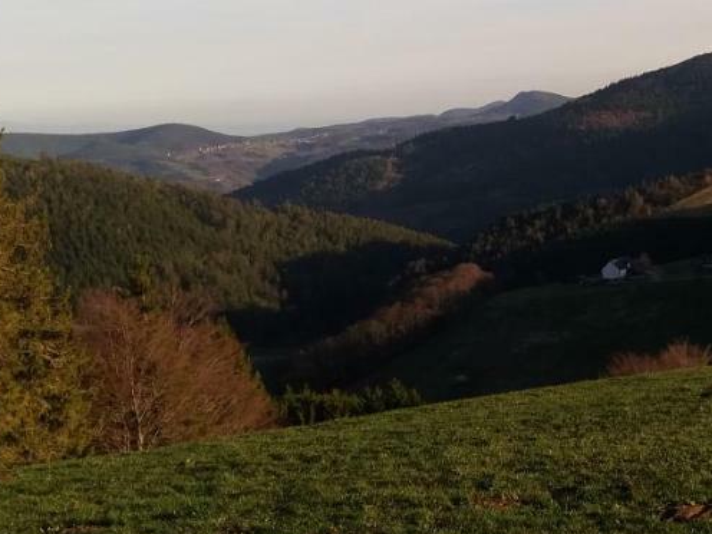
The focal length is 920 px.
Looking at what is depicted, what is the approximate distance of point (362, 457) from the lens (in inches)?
984

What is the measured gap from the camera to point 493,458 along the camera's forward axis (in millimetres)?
22474

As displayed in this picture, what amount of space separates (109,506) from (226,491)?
2413 mm

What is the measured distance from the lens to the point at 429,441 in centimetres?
2599

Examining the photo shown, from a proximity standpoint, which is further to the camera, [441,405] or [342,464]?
[441,405]

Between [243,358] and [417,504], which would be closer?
[417,504]

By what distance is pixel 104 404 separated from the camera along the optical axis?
2191 inches

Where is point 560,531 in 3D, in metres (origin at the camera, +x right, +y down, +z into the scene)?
(3.58, 4.57, 16.05)

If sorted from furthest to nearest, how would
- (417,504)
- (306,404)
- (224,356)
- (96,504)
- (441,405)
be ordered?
1. (306,404)
2. (224,356)
3. (441,405)
4. (96,504)
5. (417,504)

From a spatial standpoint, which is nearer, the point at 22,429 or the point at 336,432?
the point at 336,432

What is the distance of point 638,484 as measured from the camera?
59.7 ft

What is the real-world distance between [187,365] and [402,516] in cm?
4093

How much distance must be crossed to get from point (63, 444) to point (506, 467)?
28.7 m

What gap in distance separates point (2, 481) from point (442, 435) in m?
12.0

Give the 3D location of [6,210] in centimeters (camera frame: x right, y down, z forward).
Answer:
(-1544, -284, 4743)

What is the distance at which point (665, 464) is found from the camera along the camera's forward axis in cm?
1947

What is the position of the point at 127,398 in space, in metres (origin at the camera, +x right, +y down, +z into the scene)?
(-11.59, 6.83, 54.85)

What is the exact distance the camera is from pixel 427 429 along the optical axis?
2839cm

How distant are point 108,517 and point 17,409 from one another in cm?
1934

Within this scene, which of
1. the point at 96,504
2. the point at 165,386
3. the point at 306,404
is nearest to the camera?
the point at 96,504

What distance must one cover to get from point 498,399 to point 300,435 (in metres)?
7.61

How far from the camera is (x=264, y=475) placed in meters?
24.1

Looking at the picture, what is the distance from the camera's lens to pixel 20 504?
2440 centimetres
